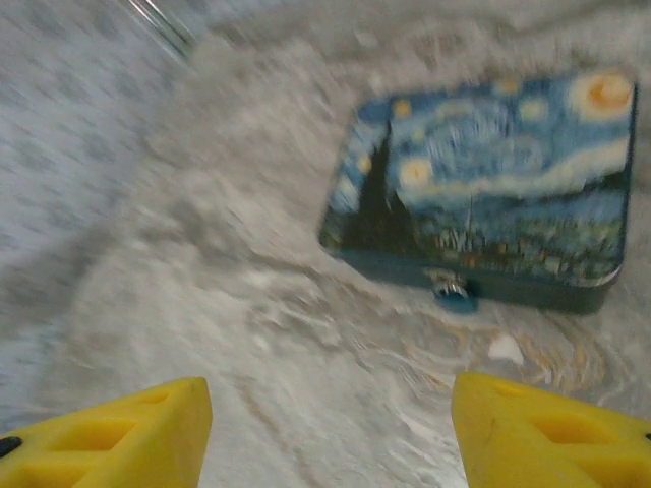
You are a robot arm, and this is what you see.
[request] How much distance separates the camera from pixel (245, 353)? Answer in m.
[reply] 0.361 metres
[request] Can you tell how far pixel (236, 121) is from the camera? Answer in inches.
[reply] 19.8 inches
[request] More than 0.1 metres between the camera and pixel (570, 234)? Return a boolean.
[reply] True
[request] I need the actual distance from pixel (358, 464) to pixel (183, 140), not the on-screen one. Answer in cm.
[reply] 45.9 centimetres
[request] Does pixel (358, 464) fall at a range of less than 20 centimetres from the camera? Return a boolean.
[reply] False
